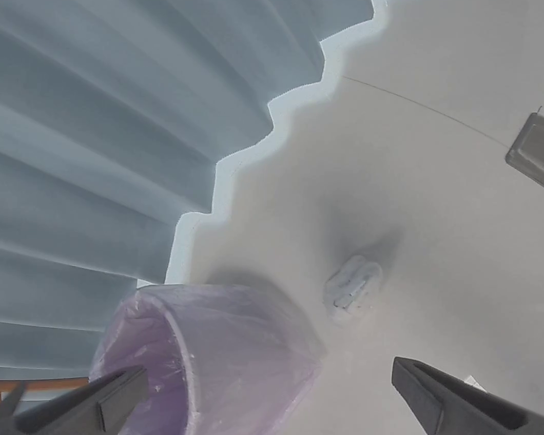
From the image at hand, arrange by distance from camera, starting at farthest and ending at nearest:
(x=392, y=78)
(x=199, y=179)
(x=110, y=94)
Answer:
1. (x=199, y=179)
2. (x=392, y=78)
3. (x=110, y=94)

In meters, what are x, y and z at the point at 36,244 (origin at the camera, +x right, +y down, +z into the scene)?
(-0.432, 0.042, 0.386)

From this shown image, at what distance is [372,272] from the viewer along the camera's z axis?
1.079 feet

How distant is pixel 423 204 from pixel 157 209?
55.3 cm

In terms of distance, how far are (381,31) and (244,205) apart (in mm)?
527

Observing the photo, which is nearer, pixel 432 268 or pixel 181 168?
pixel 432 268

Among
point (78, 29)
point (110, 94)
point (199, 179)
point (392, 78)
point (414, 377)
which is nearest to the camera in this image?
point (414, 377)

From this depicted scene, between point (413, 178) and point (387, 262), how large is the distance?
0.480 ft

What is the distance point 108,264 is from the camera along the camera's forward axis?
0.51 metres

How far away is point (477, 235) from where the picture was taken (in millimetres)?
319

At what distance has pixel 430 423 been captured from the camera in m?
0.06

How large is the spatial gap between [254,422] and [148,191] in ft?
1.47

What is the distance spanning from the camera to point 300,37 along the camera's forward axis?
0.46m

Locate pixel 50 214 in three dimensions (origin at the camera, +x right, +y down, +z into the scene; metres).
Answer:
(-0.418, -0.013, 0.412)

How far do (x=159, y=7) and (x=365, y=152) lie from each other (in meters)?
0.41

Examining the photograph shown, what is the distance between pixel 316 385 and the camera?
14.82 inches

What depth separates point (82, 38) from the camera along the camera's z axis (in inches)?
11.80

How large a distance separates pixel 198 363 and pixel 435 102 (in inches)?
21.62

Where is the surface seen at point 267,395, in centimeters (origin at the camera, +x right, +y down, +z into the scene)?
(-0.6, 21.8, 28.4)

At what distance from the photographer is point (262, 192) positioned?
578 millimetres

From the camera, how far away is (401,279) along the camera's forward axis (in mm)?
365

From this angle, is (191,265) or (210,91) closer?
(210,91)

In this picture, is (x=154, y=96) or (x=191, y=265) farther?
(x=191, y=265)
